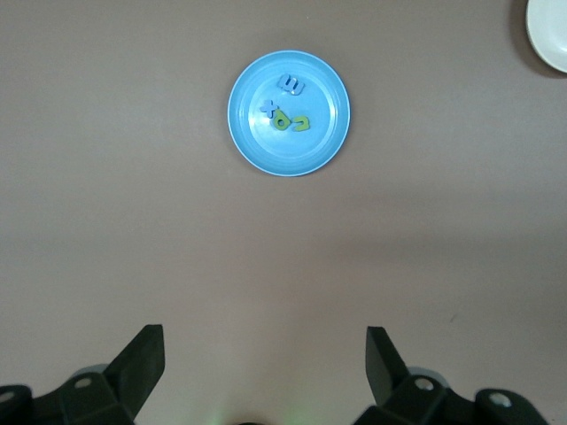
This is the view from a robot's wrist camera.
The surface at (190,369) appears at a camera distance of 27 inches.
Along the camera's viewing axis, the surface at (235,211) is 24 inches out.
Taking depth into account, the surface at (229,268) and the surface at (83,218) are 11 inches apart.
The z-distance from the camera to the surface at (314,346) is 26 inches.
The range from the camera to the surface at (83,218) is 24 inches.
The distance separating the surface at (190,369) and the surface at (221,87) is roughly 21 inches.
Relative to the camera, the surface at (221,87) sits at a depth of 23 inches.
